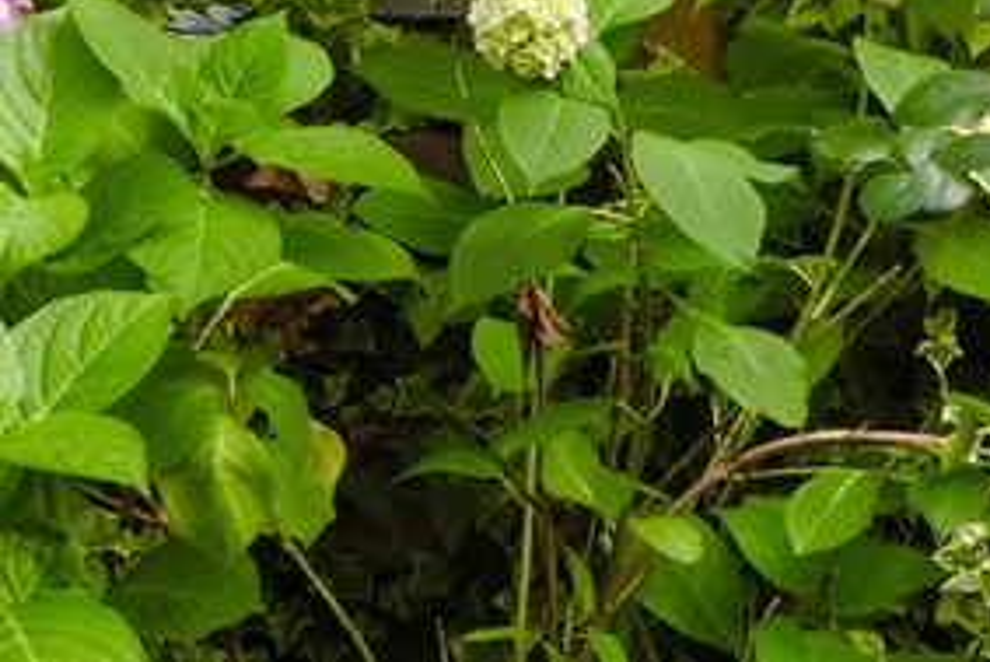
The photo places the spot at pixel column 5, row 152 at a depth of 6.7 ft.
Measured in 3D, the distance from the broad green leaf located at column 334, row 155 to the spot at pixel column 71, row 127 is 0.4 ft.
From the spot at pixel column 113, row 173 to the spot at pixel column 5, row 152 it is 0.2 ft.
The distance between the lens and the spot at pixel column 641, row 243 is 7.2 ft.
